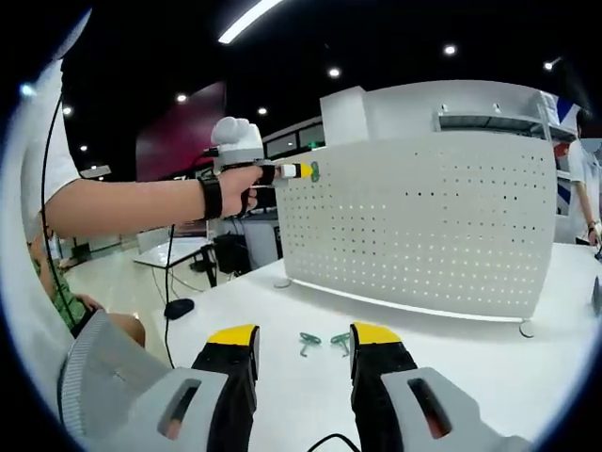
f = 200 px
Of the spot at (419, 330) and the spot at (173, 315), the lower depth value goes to the spot at (419, 330).
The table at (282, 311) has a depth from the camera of 45.7 cm.
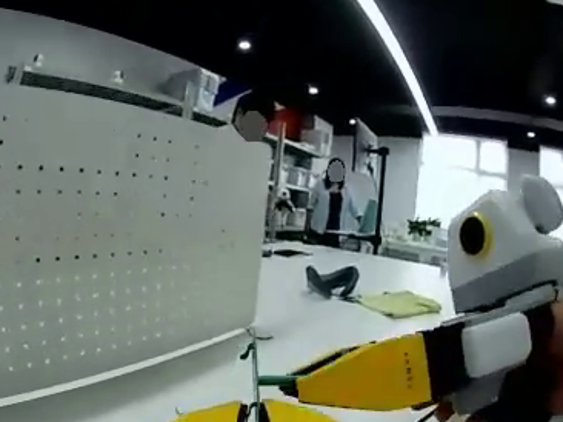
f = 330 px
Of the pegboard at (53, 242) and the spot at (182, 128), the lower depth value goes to the pegboard at (53, 242).
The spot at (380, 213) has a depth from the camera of 224.9 cm.
